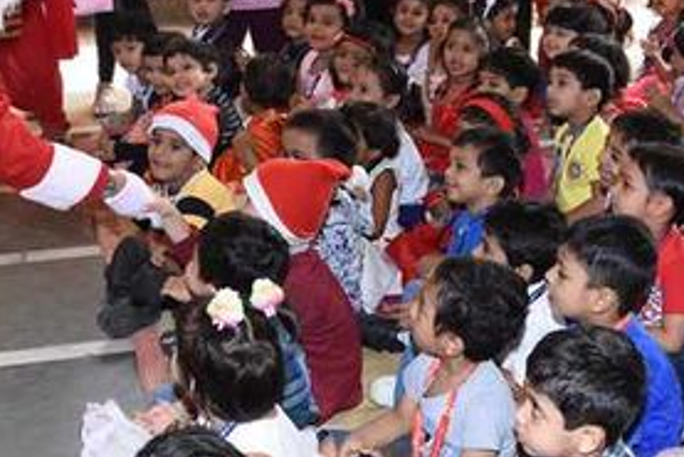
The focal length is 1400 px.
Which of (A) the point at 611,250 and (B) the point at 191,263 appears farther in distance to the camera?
(B) the point at 191,263

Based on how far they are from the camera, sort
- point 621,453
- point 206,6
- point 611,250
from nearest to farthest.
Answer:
point 621,453 < point 611,250 < point 206,6

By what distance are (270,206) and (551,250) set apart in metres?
0.72

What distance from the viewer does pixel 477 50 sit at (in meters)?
5.03

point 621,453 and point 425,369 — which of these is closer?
point 621,453

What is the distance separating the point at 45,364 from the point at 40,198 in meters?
0.77

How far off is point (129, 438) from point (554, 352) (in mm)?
1118

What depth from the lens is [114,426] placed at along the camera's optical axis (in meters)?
3.18

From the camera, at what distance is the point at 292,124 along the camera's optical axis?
13.1 feet

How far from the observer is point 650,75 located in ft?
17.9

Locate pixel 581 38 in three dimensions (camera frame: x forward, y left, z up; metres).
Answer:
(4.90, -0.84, 0.67)

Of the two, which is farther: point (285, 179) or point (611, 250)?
point (285, 179)

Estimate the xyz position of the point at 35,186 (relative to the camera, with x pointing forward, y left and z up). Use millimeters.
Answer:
(3408, 729, 101)

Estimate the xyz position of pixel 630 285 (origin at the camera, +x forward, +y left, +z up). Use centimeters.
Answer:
(298, -62, -12)

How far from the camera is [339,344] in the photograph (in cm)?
364

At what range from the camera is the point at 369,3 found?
253 inches

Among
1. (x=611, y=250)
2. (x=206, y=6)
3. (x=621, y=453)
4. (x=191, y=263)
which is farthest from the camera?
(x=206, y=6)

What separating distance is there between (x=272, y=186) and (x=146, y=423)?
0.76 m

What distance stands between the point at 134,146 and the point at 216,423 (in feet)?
7.63

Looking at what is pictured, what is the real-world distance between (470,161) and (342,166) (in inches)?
14.9

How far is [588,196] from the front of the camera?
4.39 meters

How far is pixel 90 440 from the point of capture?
3.16 metres

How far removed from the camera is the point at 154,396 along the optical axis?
3.81 m
